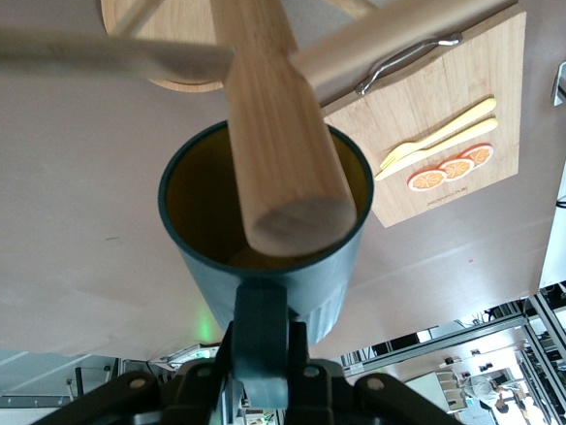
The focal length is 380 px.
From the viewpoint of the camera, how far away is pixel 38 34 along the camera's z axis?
78mm

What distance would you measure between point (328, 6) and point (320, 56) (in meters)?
0.29

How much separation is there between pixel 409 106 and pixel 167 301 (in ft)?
2.06

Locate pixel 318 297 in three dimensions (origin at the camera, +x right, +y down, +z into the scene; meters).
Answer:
(0.013, 0.032, 0.140)

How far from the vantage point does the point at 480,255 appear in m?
0.96

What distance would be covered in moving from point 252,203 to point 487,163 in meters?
0.60

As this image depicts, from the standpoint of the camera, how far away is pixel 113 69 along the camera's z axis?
0.09 metres

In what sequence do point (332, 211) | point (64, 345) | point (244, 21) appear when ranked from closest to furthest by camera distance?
point (332, 211), point (244, 21), point (64, 345)

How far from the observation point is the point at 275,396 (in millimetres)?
130

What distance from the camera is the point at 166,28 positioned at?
1.054 ft

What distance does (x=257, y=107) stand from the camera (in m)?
0.09

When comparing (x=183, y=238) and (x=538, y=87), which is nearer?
(x=183, y=238)

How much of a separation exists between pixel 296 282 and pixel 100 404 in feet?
0.21

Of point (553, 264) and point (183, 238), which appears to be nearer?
point (183, 238)

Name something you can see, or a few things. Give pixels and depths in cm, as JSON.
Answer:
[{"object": "cup", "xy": [200, 211], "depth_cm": 17.4}]

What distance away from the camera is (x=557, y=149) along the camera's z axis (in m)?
0.61

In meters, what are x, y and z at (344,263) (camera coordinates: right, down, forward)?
(0.022, 0.018, 0.135)

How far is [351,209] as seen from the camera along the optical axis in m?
0.08
